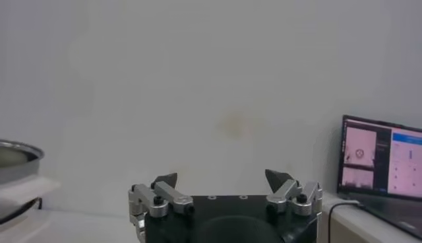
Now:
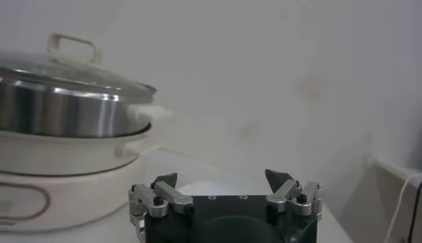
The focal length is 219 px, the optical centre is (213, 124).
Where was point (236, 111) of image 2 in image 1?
[159, 157]
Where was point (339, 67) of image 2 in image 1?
[253, 105]
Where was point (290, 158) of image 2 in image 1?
hidden
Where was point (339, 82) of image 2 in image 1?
[255, 119]
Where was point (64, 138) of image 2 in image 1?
out of view
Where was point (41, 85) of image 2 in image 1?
out of view
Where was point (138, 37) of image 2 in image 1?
[38, 85]
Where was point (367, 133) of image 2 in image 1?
[286, 164]
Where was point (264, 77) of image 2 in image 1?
[184, 120]
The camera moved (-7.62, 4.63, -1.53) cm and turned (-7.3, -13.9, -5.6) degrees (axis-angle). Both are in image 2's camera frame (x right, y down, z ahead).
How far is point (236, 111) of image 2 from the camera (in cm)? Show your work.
Match in image 1: (159, 157)
Lens distortion: small
Corrected for the turn = (159, 157) rotated by (7.3, 13.9, 5.6) degrees = (212, 126)
Parallax in x = 212 − 236 = -24 px
Pixels from centre = 212 − 213 = -1 px
Depth = (focal length × move right − pixels from centre × move ahead) ÷ parallax = (219 × (-7.62) − (-1) × (-1.53)) ÷ (-24) = (-1668.78 − 1.53) ÷ (-24) = -1670.31 ÷ (-24) = 69.6 cm
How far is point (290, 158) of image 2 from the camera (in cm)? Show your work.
Match in image 1: hidden, so can't triangulate
Depth by eye ≈ 70.9 cm
